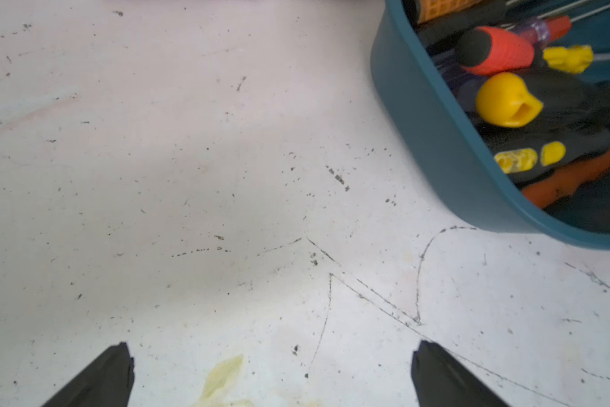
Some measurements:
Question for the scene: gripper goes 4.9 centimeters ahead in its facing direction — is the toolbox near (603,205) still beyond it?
yes
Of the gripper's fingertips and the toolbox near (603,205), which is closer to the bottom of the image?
the gripper's fingertips
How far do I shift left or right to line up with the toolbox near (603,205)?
0.173 meters right
